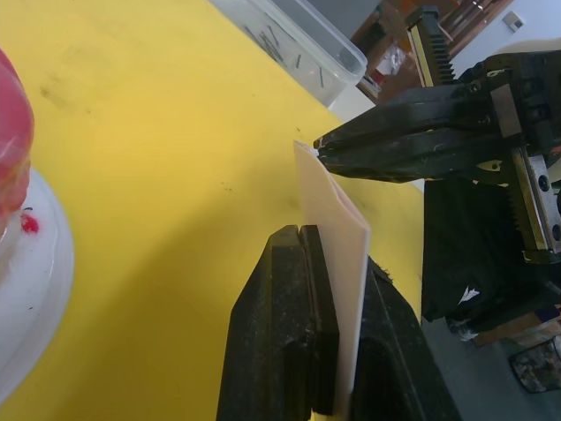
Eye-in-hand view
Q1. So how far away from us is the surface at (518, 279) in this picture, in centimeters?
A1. 88.8cm.

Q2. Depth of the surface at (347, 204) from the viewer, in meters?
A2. 0.067m.

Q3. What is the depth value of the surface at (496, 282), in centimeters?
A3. 88.3cm.

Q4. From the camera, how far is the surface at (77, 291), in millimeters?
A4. 111mm.

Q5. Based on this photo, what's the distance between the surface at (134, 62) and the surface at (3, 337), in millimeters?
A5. 169mm.

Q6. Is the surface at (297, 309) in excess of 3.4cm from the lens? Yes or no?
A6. Yes.

